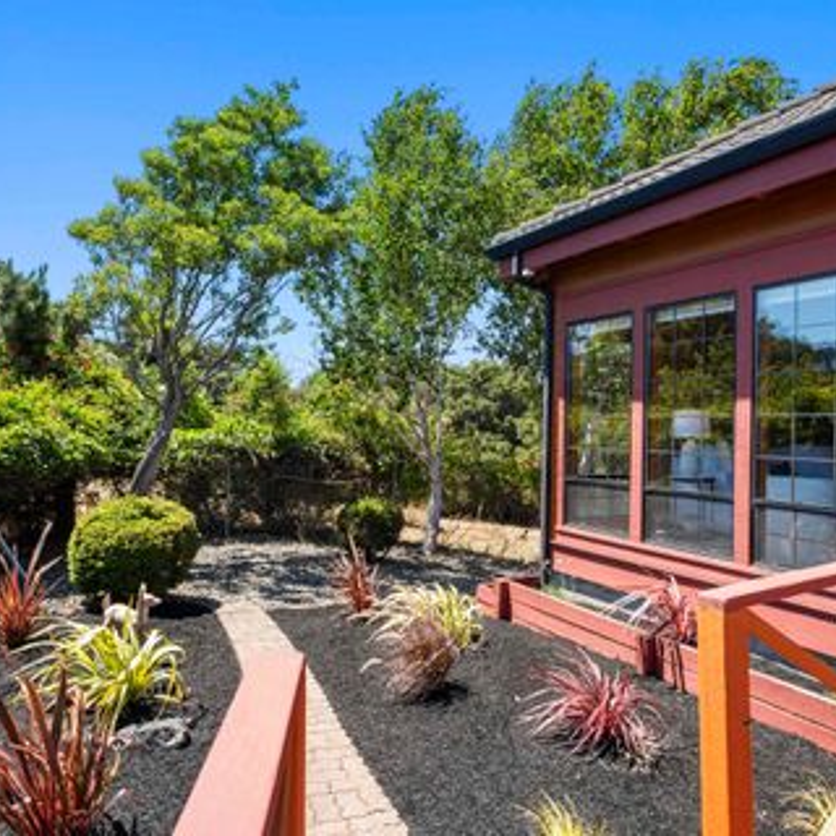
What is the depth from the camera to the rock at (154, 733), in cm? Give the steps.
Edges: (117, 733), (190, 733)
Physical size parallel to the image plane ≈ 38.4 cm
Size in pixels = 190 - 117 = 73 px
Focal length ≈ 740 px
Distance from the camera = focal length * physical size / size in pixels = 740 * 38.4 / 73 = 389.3 cm
